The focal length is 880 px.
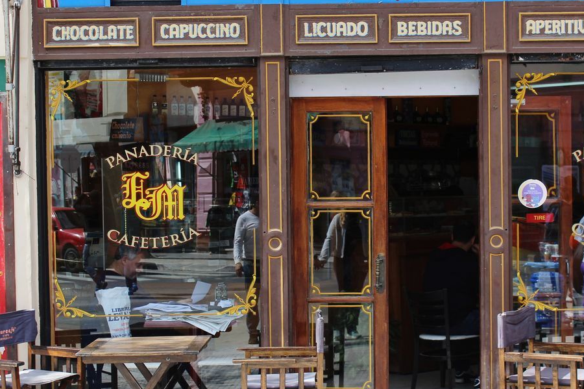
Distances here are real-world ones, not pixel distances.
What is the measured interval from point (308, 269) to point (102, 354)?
163cm

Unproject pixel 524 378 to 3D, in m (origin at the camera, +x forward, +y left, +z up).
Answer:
(5.91, -1.57, -1.24)

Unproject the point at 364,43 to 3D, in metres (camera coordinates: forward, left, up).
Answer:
(6.36, -0.52, 1.09)

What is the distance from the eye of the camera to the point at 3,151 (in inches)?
255

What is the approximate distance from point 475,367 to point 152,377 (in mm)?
3523

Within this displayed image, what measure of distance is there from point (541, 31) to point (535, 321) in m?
2.07

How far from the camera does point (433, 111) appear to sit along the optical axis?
34.4 feet

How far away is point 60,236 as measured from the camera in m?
6.66

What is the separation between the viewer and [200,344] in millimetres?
6165

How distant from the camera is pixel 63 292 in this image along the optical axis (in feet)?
21.9

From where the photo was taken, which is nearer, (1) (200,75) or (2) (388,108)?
(1) (200,75)

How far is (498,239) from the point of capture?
6310 mm

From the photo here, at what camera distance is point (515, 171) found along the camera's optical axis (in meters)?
6.44

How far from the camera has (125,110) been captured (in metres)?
6.67

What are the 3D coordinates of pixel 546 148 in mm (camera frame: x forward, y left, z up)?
(6471, -1884, 342)

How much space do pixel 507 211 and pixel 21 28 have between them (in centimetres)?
375

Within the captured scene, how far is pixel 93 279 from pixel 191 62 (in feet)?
5.83

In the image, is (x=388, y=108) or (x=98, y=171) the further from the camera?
(x=388, y=108)

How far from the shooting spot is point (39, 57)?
256 inches

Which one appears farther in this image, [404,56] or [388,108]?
[388,108]

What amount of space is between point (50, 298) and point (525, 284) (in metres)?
3.53
